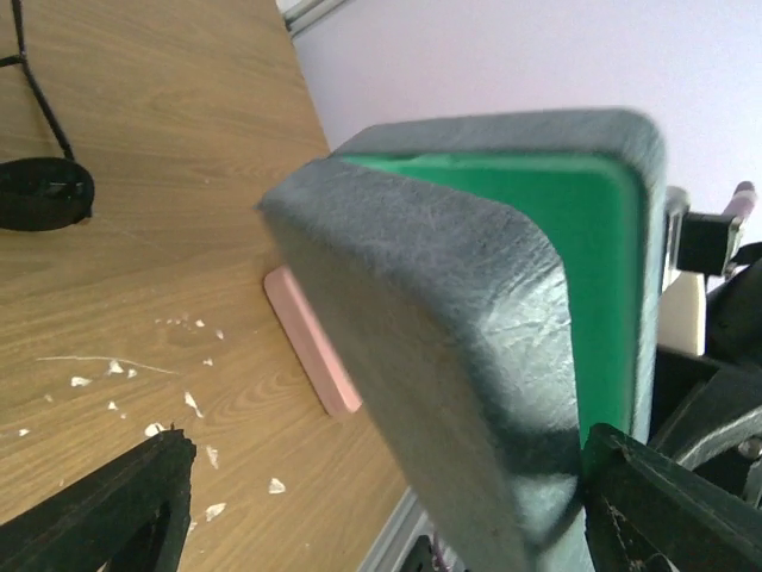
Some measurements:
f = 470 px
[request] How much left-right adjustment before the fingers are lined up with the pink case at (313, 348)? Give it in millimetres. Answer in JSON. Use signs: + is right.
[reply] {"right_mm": -64}
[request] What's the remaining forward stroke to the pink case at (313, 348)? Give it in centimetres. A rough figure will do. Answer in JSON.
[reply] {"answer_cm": 31}
